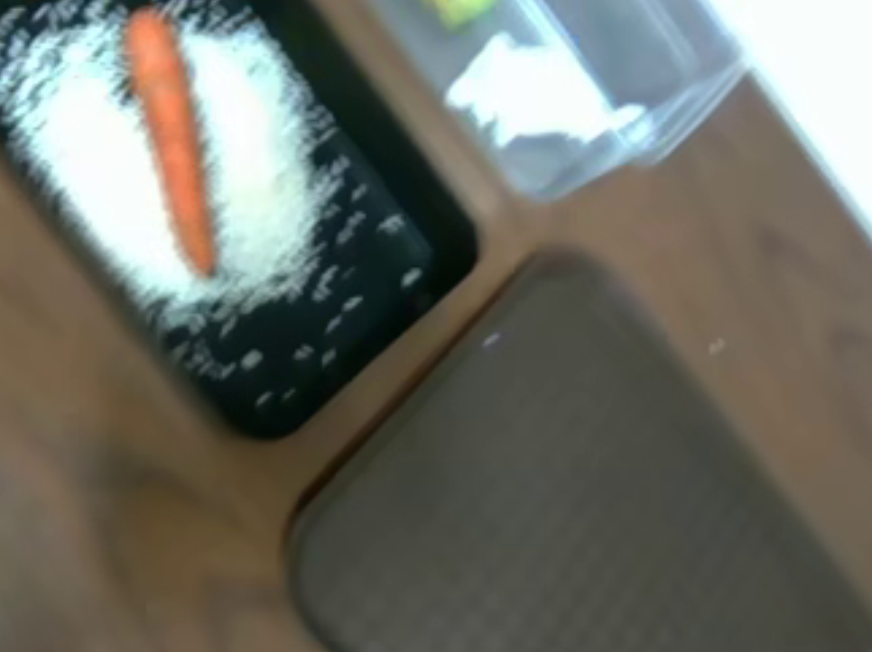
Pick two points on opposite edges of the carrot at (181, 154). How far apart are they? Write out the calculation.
True size ≈ 12.8 cm
Edge pixels: (141, 12), (213, 264)
Apparent size = √((213 − 141)² + (264 − 12)²) = 262 px
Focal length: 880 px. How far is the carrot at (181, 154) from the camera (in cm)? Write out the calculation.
Distance from the camera = focal length × true size ÷ apparent size = 880 × 12.8 ÷ 262 = 43.0 cm
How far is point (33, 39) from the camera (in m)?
0.432
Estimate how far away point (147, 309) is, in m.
0.435
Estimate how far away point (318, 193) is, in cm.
48.4
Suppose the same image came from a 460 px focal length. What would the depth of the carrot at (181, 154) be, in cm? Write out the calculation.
Distance from the camera = focal length × true size ÷ apparent size = 460 × 12.8 ÷ 262 = 22.5 cm
